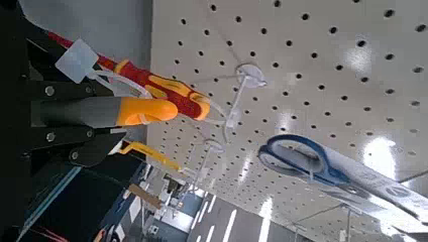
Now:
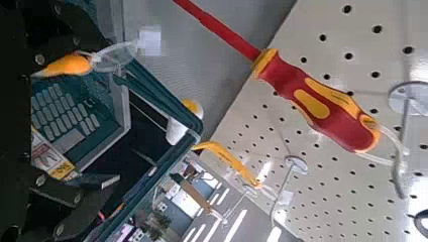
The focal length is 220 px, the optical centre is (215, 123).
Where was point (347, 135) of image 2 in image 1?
[185, 109]
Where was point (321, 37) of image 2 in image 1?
[179, 43]
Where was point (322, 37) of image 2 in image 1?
[180, 43]
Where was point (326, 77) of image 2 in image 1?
[196, 71]
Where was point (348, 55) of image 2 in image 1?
[201, 53]
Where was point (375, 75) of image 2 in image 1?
[222, 63]
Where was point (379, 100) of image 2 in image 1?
[234, 81]
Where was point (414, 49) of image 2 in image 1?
[232, 42]
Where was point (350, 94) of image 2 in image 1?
[216, 80]
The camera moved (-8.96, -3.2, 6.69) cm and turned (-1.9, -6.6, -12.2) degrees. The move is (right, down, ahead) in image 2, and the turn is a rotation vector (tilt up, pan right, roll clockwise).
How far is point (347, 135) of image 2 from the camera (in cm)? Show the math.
In image 1: (185, 109)
Lens distortion: small
Without the rotation = (185, 109) rotated by (1.9, 6.6, 12.2) degrees = (215, 99)
Parallax in x = 215 − 347 = -132 px
Pixels from centre = 215 − 215 = 0 px
Depth = (focal length × move right − pixels from centre × move ahead) / parallax = (220 × (-8.96) − 0 × 6.69) / (-132) = (-1971.2 − 0) / (-132) = -1971.2 / (-132) = 14.9 cm
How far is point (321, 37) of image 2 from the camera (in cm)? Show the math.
In image 1: (179, 43)
Lens distortion: small
Without the rotation = (179, 43) rotated by (1.9, 6.6, 12.2) degrees = (223, 32)
Parallax in x = 223 − 321 = -98 px
Pixels from centre = 223 − 215 = 8 px
Depth = (focal length × move right − pixels from centre × move ahead) / parallax = (220 × (-8.96) − 8 × 6.69) / (-98) = (-1971.2 − 53.52) / (-98) = -2024.72 / (-98) = 20.7 cm
